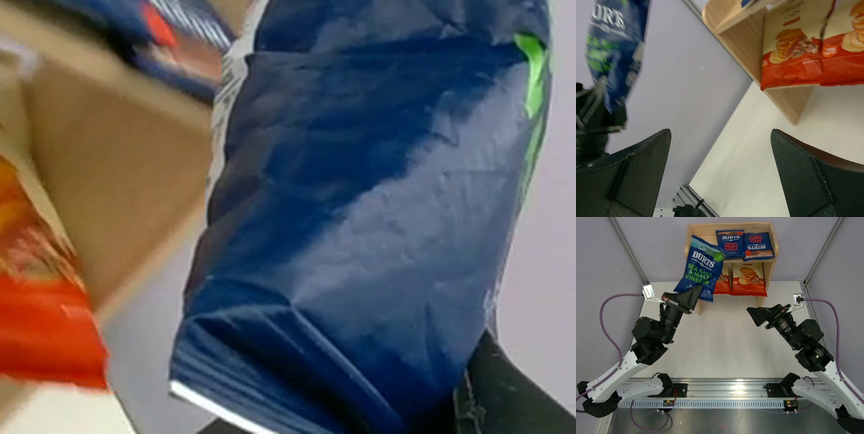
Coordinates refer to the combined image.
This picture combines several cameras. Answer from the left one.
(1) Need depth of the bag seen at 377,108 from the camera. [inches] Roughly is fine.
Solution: 4 inches
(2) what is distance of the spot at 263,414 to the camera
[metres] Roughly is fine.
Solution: 0.09 metres
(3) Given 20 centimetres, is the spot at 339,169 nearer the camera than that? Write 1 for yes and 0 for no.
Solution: 1
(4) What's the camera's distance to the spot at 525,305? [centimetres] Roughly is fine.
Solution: 82 centimetres
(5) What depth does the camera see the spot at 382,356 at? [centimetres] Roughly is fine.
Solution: 9 centimetres
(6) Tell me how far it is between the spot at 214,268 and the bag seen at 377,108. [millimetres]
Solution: 27 millimetres
